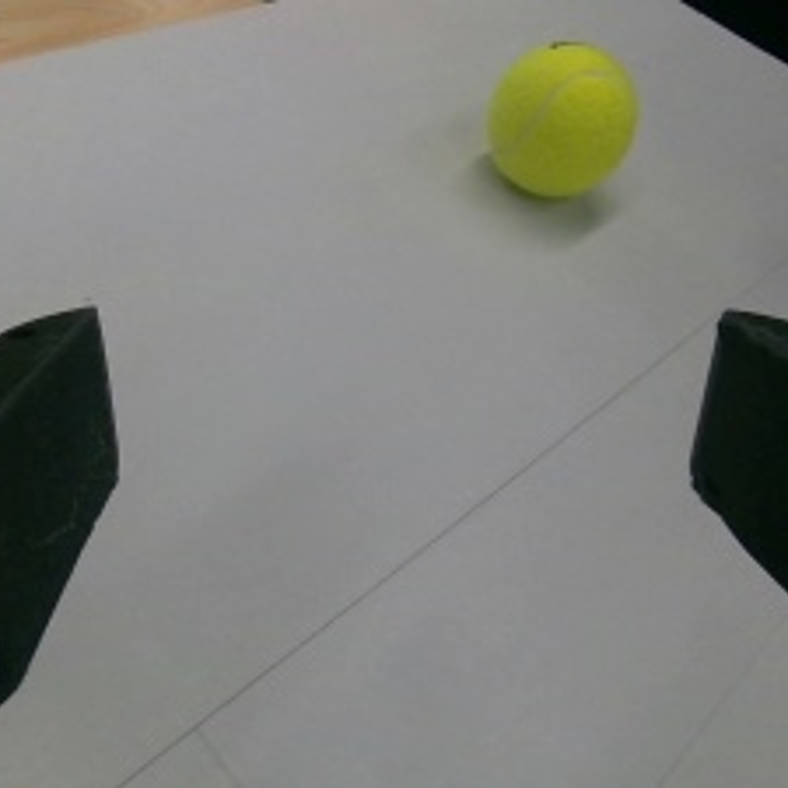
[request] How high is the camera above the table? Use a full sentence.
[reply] The camera is 20.5 centimeters above the table.
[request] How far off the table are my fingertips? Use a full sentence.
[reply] The tool tip's height over the table is 12.5 centimeters.
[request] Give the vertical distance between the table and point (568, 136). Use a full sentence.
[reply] Point (568, 136) is 4.3 centimeters above the table.
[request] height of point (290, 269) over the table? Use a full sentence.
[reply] Measured up from the table, point (290, 269) is at 0.0 centimeters.
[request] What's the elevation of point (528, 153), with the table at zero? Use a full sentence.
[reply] Relative to the table, the height of point (528, 153) is 2.9 centimeters.
